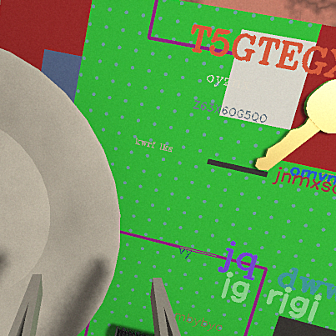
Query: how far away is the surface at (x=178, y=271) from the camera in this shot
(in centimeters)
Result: About 22.3 cm
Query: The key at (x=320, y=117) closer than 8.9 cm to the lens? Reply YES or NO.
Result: NO
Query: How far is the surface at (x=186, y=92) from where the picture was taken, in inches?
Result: About 8.0 in
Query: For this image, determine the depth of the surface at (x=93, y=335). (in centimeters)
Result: About 23.3 cm
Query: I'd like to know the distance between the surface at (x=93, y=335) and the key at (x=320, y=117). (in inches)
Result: About 6.8 in
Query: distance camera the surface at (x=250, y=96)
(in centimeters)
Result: About 20.3 cm
